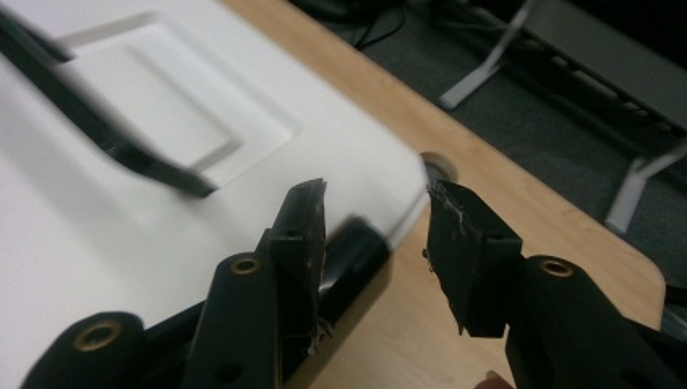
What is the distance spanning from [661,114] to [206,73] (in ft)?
5.47

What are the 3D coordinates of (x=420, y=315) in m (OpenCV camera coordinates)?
(0.062, 0.097, 0.279)

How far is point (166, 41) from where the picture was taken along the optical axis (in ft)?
0.60

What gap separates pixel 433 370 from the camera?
0.26 metres

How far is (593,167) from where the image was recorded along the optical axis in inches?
54.80

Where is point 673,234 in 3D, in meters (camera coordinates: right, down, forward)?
(1.213, 0.148, 1.285)

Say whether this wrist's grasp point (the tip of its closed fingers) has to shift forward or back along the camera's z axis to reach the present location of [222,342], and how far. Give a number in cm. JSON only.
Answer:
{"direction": "back", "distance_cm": 6.1}

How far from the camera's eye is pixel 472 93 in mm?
1467

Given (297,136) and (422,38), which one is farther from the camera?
(422,38)

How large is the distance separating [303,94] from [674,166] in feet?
6.51

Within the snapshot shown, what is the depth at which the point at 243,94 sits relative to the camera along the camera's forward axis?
0.17m

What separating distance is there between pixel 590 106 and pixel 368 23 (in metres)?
1.09

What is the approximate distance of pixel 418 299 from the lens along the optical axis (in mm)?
286

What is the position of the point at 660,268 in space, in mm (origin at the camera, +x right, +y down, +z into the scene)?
(1074, 252, 1184)

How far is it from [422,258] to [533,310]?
0.821ft

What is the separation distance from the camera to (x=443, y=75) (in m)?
1.50

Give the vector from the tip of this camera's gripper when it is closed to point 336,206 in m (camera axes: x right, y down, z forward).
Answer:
(-0.012, -0.001, 0.039)

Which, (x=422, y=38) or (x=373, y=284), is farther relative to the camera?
(x=422, y=38)

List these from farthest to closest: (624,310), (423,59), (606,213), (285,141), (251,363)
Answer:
(423,59)
(606,213)
(624,310)
(285,141)
(251,363)

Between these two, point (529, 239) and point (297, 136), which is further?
point (529, 239)

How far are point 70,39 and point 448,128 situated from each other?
0.35 meters

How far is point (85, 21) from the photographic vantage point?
17.0 centimetres

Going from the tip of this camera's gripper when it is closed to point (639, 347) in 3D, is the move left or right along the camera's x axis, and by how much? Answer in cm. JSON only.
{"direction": "right", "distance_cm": 3.4}

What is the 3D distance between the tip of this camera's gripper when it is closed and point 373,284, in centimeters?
4.2

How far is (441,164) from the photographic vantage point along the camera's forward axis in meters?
0.38

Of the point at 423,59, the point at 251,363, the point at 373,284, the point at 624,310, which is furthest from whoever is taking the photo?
the point at 423,59

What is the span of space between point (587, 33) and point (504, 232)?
1581 mm
